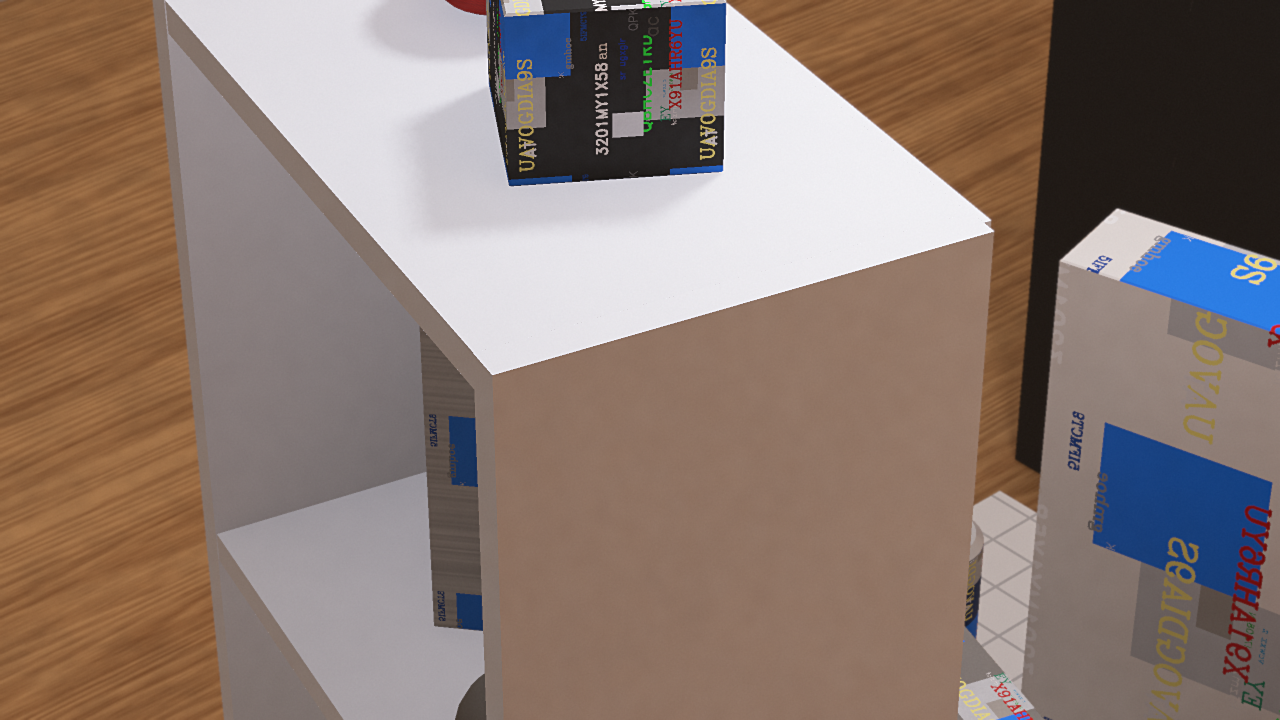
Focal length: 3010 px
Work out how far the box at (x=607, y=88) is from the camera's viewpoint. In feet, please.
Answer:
3.3
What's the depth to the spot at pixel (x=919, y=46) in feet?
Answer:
12.9
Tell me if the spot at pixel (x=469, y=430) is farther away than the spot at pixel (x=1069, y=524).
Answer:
no
